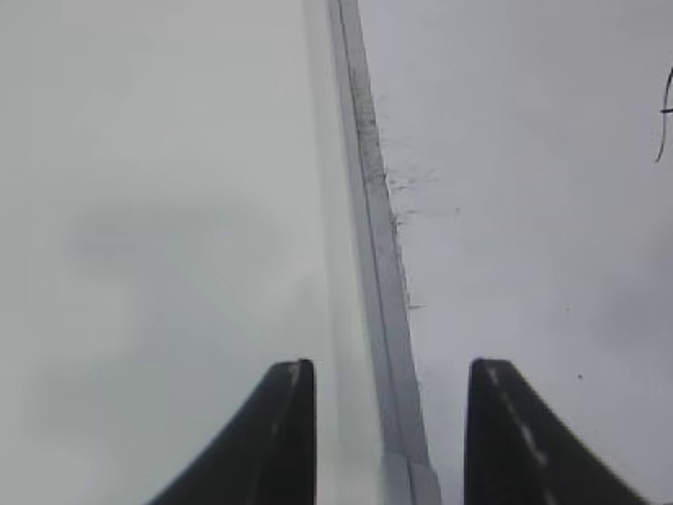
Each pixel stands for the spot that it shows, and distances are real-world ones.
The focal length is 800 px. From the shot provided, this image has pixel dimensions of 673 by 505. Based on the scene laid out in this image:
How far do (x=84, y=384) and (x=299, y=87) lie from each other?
0.642 feet

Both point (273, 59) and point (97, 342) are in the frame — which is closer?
point (97, 342)

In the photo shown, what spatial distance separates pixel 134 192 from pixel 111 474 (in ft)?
0.473

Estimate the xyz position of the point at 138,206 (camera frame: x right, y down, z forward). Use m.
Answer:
(-0.098, -0.023, 0.402)

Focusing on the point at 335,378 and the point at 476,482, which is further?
the point at 335,378

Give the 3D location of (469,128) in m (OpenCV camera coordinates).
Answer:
(0.070, -0.065, 0.418)

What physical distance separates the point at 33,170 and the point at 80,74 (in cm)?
7.3

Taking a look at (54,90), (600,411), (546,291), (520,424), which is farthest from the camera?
(54,90)

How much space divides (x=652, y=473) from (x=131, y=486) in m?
0.199

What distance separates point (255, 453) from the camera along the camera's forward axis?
3.56 inches

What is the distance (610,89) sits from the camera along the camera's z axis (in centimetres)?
42.8

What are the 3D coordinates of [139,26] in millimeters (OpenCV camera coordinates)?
(-118, -135, 483)

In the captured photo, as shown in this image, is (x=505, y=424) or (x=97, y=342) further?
(x=97, y=342)

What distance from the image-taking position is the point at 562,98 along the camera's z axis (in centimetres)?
42.6

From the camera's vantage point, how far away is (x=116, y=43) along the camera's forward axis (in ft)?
1.559

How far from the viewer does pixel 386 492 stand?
1.018 feet

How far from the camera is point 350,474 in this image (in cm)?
31.7

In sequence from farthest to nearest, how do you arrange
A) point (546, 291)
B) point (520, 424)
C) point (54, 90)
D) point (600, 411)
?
1. point (54, 90)
2. point (546, 291)
3. point (600, 411)
4. point (520, 424)

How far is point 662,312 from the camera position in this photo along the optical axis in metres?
0.347

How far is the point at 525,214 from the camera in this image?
38.3 centimetres

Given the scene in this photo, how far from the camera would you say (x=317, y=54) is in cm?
46.0

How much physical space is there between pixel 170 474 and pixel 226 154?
0.168m

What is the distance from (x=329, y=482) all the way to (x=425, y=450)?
0.039m
